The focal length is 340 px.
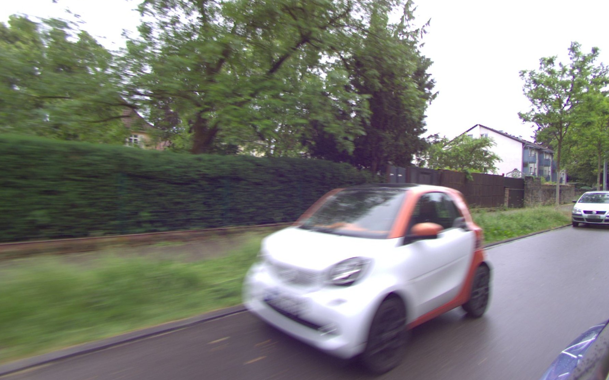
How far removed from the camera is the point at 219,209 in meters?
9.74

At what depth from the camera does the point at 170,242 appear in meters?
7.76

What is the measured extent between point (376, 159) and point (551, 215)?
26.2 ft

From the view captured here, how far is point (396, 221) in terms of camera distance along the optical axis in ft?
14.3

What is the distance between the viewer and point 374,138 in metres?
12.9

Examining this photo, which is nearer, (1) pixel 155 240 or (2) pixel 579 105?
(1) pixel 155 240

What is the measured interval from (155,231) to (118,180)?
134 cm

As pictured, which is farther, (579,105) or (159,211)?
(579,105)

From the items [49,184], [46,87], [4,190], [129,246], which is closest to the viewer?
[4,190]

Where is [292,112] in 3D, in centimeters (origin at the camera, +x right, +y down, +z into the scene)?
(-38, -228, 1027)

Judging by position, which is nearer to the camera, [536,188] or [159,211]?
[159,211]

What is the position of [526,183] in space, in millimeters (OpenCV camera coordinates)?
(16005, -453, 24568)

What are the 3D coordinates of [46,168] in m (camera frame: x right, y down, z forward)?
(-4.92, -0.40, 6.40)

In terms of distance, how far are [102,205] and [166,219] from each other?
138cm

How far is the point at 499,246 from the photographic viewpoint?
8.88 metres

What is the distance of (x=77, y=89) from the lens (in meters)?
8.73

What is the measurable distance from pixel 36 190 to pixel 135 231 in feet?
6.50

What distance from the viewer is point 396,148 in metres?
15.3

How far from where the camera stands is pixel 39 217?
20.9 feet

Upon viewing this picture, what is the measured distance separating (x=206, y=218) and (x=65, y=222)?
2990mm

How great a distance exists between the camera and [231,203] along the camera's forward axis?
356 inches

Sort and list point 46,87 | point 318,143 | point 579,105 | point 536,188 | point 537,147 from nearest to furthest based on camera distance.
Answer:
point 46,87 < point 318,143 < point 579,105 < point 536,188 < point 537,147

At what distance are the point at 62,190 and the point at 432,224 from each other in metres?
6.77
